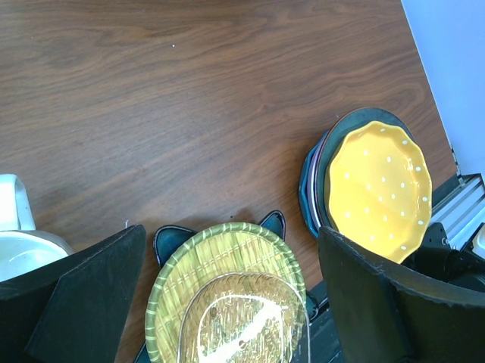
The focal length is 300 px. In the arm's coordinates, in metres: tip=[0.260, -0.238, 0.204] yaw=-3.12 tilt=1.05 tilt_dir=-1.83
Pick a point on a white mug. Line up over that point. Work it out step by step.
White mug: pixel (27, 249)
Spot straight below the gripper: (167, 230)
Gap right in the image ≈ -0.097 m
Gap up in the image ≈ -0.011 m
Image right, in the arm's axes = (cos(yaw), sin(yaw)) = (cos(-3.12), sin(-3.12)) = (-1.000, -0.022)
Image up, in the arm's axes = (-sin(yaw), cos(yaw)) = (0.022, -1.000)
Move = gap right × image right + gap up × image up = -0.097 × (-1.000, -0.022) + (-0.011) × (0.022, -1.000) = (0.097, 0.013) m
New position = tip + move = (0.260, -0.238) + (0.097, 0.013) = (0.357, -0.225) m
Length of the move = √(0.097² + 0.013²) = 0.098 m
Lined up before the move (within 0.02 m)? 0.098 ≥ 0.02, so no
